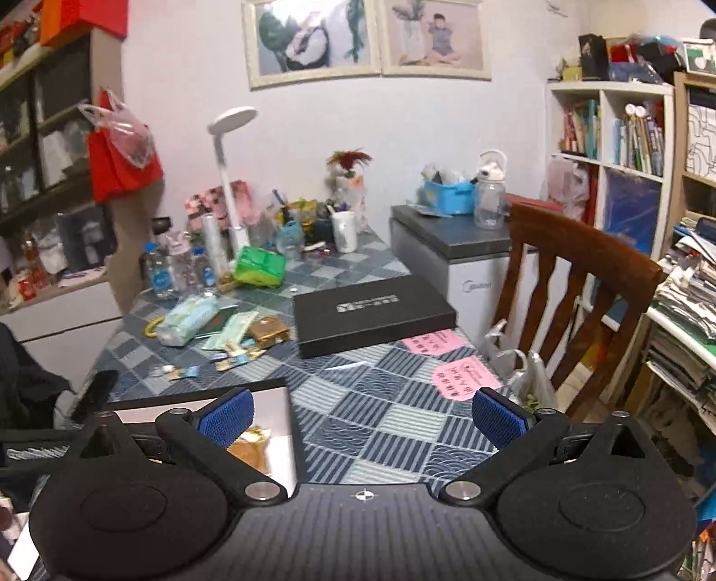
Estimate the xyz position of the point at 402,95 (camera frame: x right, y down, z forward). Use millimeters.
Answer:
(166, -756, 1156)

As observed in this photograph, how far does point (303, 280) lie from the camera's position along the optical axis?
33.19 inches

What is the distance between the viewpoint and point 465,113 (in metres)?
1.20

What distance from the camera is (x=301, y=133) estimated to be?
119.6 cm

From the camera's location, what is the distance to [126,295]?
989 mm

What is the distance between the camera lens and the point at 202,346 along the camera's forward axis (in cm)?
60.8

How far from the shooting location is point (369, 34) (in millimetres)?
1032

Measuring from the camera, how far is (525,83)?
1.14m

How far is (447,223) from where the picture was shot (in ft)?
3.43

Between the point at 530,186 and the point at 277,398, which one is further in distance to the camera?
the point at 530,186

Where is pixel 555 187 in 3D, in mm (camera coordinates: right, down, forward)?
(869, -468, 1289)

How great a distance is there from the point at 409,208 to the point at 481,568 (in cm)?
125.8

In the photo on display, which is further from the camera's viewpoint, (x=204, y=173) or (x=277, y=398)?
(x=204, y=173)

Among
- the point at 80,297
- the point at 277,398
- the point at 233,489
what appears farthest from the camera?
the point at 80,297

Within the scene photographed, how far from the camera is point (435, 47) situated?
1067 mm

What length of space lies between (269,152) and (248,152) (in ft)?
0.28

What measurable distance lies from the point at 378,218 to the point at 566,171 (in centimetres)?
84.4

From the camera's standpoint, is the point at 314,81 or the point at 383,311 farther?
the point at 314,81

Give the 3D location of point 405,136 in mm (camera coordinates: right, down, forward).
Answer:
(181, -606, 1232)

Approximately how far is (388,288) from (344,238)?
0.33 metres

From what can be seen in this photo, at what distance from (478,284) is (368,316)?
1.578 feet

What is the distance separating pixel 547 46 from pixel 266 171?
4.473 feet

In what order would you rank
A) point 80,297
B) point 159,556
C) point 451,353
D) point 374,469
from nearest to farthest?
1. point 159,556
2. point 374,469
3. point 451,353
4. point 80,297
